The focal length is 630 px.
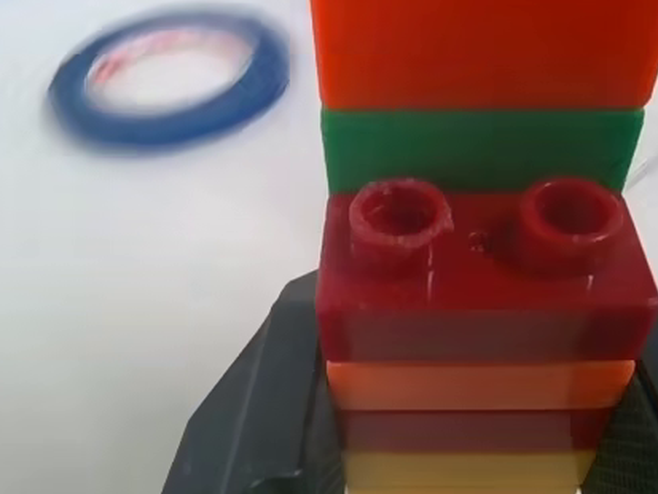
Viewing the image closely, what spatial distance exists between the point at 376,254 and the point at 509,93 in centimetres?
2.1

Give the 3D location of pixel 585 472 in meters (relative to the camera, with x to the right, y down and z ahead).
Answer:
(0.032, 0.028, 0.076)

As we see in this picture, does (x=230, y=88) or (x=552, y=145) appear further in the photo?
(x=230, y=88)

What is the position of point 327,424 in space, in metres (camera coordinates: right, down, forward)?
(0.000, 0.019, 0.067)

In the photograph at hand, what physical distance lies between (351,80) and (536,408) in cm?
4.0

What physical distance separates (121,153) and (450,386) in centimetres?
27.0

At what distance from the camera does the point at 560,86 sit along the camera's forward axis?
6.0cm

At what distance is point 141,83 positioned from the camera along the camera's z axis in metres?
0.343

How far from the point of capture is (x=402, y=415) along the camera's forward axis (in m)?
0.070

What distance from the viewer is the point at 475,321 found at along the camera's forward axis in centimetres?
6.0

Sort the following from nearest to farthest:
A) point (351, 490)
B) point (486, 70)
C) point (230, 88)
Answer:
point (486, 70) < point (351, 490) < point (230, 88)

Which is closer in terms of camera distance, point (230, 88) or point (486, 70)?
point (486, 70)

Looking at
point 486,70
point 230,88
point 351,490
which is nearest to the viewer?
point 486,70

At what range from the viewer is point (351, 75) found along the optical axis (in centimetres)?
6.1

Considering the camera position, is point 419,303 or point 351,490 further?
point 351,490

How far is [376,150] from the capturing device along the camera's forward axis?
0.218ft

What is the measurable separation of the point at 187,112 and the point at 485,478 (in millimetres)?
274

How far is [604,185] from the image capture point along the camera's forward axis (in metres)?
0.066

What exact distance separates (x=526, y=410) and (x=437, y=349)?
0.014 meters

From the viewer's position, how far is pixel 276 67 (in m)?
0.335

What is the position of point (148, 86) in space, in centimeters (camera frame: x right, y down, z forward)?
(-9.4, -8.5, 34.1)

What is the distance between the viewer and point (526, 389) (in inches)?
2.58

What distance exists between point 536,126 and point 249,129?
0.257 metres
